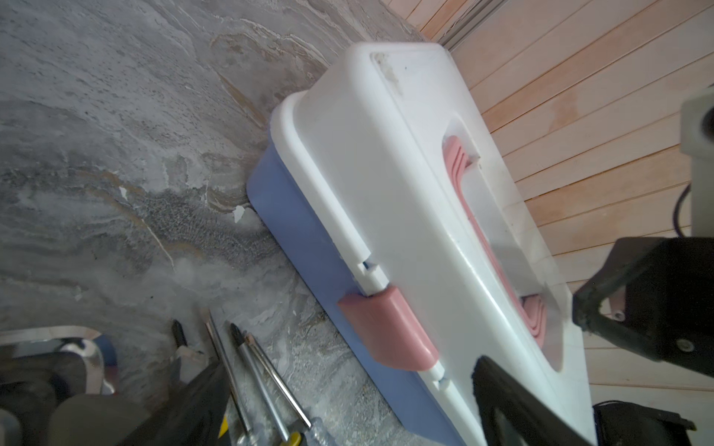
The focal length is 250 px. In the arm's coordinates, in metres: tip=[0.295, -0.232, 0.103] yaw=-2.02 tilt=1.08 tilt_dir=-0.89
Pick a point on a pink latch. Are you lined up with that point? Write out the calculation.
Pink latch: at (380, 316)
Going straight down, the gripper lands at: (257, 370)
Error right in the image ≈ 0.039 m
Error up in the image ≈ 0.025 m
Image right, in the arm's axes = (cos(yaw), sin(yaw)) = (cos(-2.02), sin(-2.02)) = (-0.434, -0.901)
Image up, in the arm's axes = (-sin(yaw), cos(yaw)) = (0.901, -0.434)
Move = error right × image right + error up × image up = 0.039 × (-0.434, -0.901) + 0.025 × (0.901, -0.434) = (0.006, -0.046) m
Goal = tip + move = (0.295, -0.232) + (0.006, -0.046) = (0.301, -0.278) m
Distance to move = √(0.006² + (-0.046)²) = 0.046 m
Lined up (within 0.02 m)? 0.046 ≥ 0.02, so no
